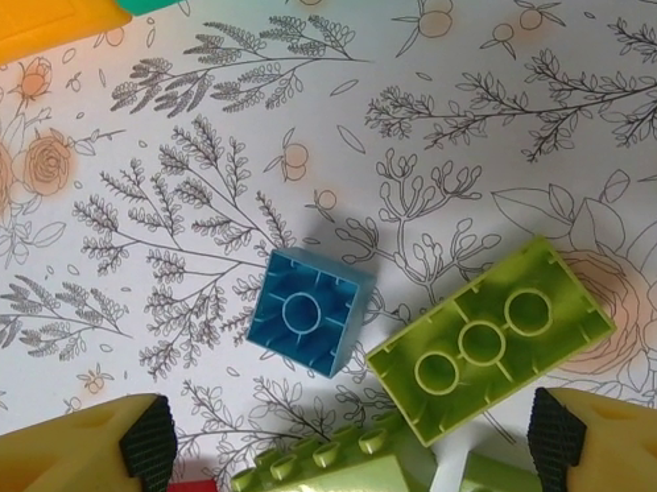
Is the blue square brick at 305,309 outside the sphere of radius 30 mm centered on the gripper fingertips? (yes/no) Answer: Yes.
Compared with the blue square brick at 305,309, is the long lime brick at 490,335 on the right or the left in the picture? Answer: right
